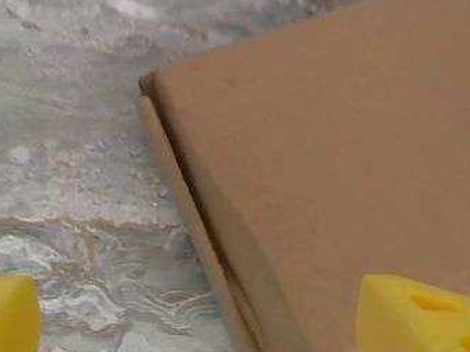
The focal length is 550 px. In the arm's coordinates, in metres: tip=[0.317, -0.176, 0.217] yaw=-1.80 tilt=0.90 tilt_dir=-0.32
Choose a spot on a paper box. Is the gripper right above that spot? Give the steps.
Paper box: at (407, 127)
Where the gripper would land: (153, 344)
Error right in the picture ≈ 0.110 m
Error up in the picture ≈ 0.088 m
Picture right, in the arm's axes = (cos(yaw), sin(yaw)) = (cos(-1.80), sin(-1.80)) = (-0.227, -0.974)
Picture up, in the arm's axes = (-sin(yaw), cos(yaw)) = (0.974, -0.227)
Move = error right · picture right + error up · picture up = 0.110 · (-0.227, -0.974) + 0.088 · (0.974, -0.227) = (0.061, -0.127) m
New position = tip + move = (0.317, -0.176) + (0.061, -0.127) = (0.378, -0.303) m
Length of the move = √(0.061² + (-0.127)²) = 0.141 m
Lined up (within 0.02 m)? 0.141 ≥ 0.02, so no
